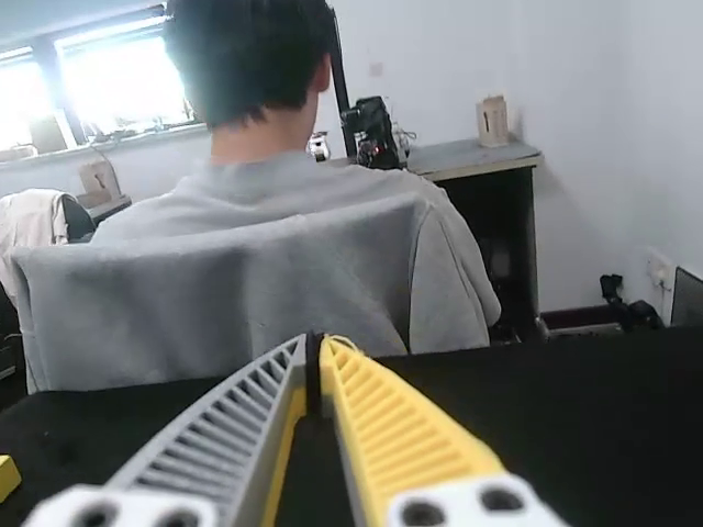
From the lens, point (557, 142) is about 2.20 m away.
Point (472, 65) appears at a camera distance of 2.37 m.
In camera coordinates, point (472, 145) has a depth of 2.45 m.
In the comparison between point (453, 169) and point (414, 135), the closer to the camera is point (453, 169).
Between point (437, 81) and point (369, 115), the one that lies farther from the camera is point (437, 81).
